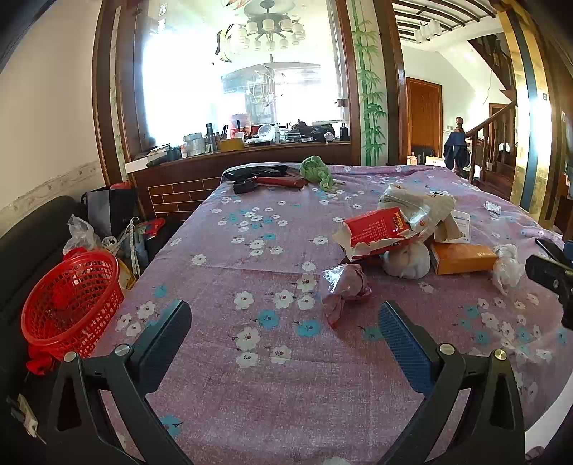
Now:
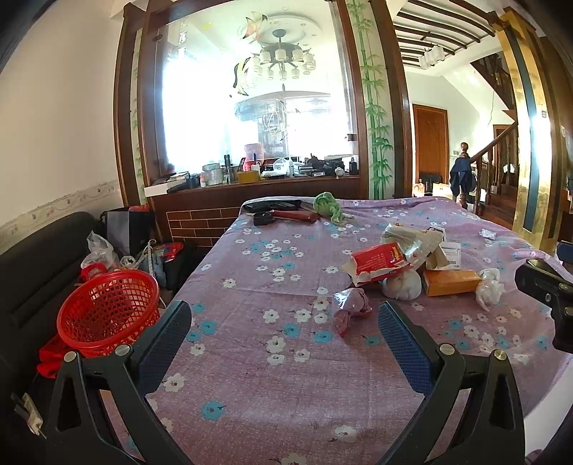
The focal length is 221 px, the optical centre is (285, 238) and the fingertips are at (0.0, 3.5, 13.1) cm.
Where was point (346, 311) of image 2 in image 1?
[338, 296]
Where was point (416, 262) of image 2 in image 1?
[424, 232]
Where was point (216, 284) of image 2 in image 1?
[184, 262]
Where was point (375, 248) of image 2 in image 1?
[373, 213]
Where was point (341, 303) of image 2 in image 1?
[333, 284]
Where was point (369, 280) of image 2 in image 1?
[368, 254]
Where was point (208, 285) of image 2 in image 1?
[175, 264]
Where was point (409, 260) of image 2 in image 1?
[416, 230]
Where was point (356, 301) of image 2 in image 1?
[352, 281]
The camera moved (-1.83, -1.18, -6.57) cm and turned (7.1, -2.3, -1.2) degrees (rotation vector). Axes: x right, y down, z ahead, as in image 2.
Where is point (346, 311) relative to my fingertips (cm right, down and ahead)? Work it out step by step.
Match in image 1: (338, 296)
Lens distortion: too large to triangulate
Depth by eye ~ 23.9 cm
Right of the camera ~ 7.1 cm
Down from the camera ~ 8.5 cm
From the fingertips = (right, down, depth) - fingertips = (7.1, 8.5, 23.9) - (0.0, 3.5, 13.1) = (7.1, 5.0, 10.8) cm
Is that point where the fingertips would close? no
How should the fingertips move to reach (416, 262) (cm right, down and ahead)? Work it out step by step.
Match in image 1: (424, 232)
Lens distortion: large, but it has little effect on this depth
Without the rotation = (424, 232) rotated by (-7.1, 2.3, 1.2) degrees = (437, 263)
Disparity in x = 437 - 416 = 21 px
Pixels from centre = 437 - 285 = 152 px
Depth = (focal length * move right - pixels from centre * move ahead) / disparity = (221 * (-1.83) - 152 * (-6.57)) / 21 = (-404.43 - (-998.64)) / 21 = 594.21 / 21 = 28.3 cm
Right of the camera ~ 19.4 cm
Down from the camera ~ 3.7 cm
From the fingertips = (right, down, depth) - fingertips = (19.4, 3.7, 28.3) - (0.0, 3.5, 13.1) = (19.4, 0.2, 15.2) cm
Is that point where the fingertips would close? no
